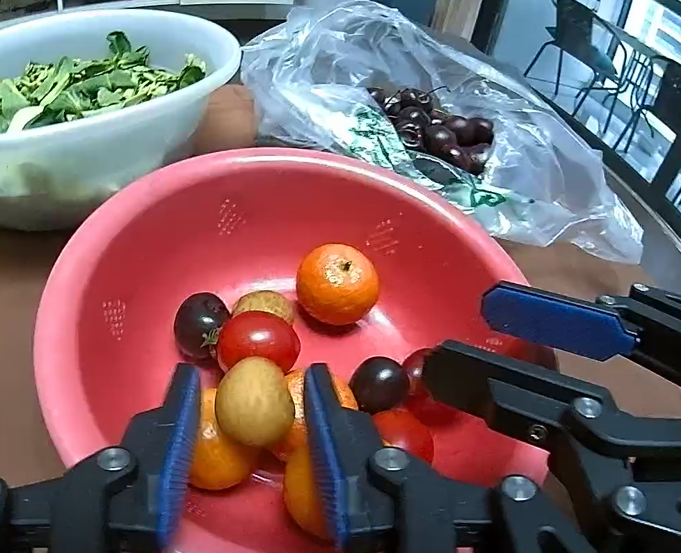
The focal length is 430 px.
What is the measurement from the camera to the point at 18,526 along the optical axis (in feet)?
0.167

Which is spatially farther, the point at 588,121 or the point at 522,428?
the point at 588,121

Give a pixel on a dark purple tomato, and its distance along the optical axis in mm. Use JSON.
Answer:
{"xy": [199, 321], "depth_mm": 169}

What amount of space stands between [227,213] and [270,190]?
0.079 feet

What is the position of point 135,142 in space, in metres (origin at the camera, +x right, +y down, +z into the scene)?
(-0.097, -0.065, 0.183)

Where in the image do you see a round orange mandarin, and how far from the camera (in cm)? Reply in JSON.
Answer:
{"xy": [338, 284], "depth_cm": 19.5}

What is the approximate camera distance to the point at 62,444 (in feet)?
0.307

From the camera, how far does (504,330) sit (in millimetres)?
152

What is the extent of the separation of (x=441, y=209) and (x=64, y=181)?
0.611ft

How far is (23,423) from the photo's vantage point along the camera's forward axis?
0.450 ft

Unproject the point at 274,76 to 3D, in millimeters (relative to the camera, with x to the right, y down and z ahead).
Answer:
(-36, -123, 243)

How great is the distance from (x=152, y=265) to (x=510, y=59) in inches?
117.09

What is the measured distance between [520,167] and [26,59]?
39.8cm

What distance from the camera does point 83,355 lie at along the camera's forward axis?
12.0 centimetres

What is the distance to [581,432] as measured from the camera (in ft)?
0.278

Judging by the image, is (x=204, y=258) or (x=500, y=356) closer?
(x=500, y=356)

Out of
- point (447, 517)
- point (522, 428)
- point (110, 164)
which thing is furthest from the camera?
point (110, 164)

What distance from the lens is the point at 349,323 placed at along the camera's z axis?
20.6 centimetres

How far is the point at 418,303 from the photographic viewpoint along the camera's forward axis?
218 mm
